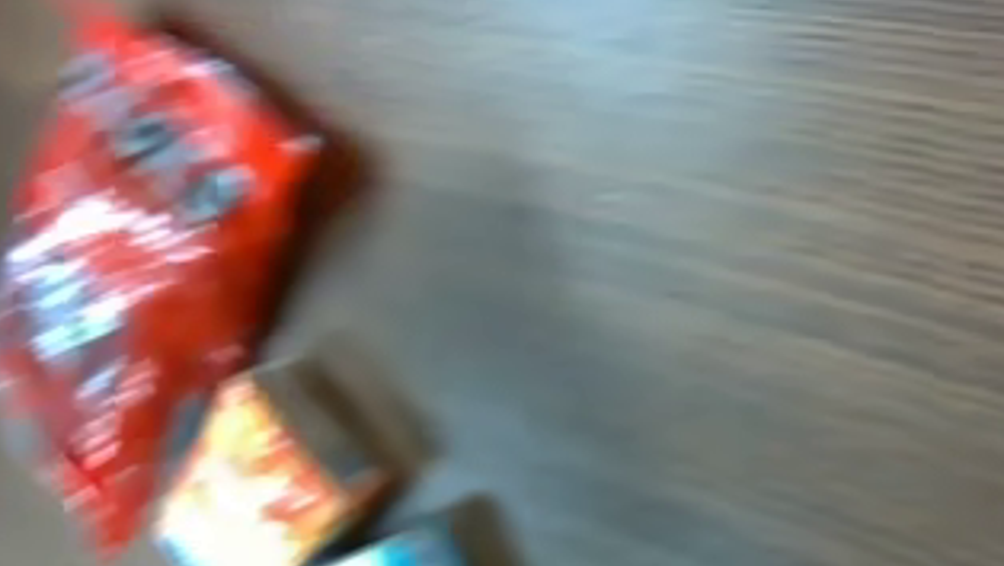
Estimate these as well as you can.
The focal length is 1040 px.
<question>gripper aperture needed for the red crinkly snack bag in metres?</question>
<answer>0.081 m</answer>
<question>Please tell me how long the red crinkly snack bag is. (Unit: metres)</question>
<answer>0.153 m</answer>
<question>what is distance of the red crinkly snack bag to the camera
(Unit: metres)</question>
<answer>0.313 m</answer>
